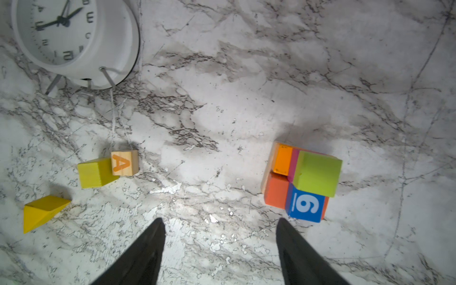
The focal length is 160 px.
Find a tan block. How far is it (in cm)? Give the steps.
Location: (124, 159)
Opposite edges: (124, 151), (126, 175)
Span in pixels = sqrt((126 - 124)^2 + (175 - 151)^2) = 24 px
Physical span ≈ 3.0 cm
Distance from the camera = focal length * physical span / span in pixels = 160 * 3.0 / 24 = 20.0 cm
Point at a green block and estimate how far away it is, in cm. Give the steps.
Location: (317, 172)
Opposite edges: (313, 193), (321, 154)
Span in pixels = sqrt((321 - 313)^2 + (193 - 154)^2) = 40 px
Physical span ≈ 3.1 cm
Distance from the camera = focal length * physical span / span in pixels = 160 * 3.1 / 40 = 12.4 cm
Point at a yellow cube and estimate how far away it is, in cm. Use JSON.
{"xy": [95, 171], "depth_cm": 19.6}
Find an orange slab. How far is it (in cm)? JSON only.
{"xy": [277, 183], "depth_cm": 16.6}
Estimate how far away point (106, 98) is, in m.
0.218
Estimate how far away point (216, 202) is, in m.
0.209
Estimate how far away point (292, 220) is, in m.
0.197
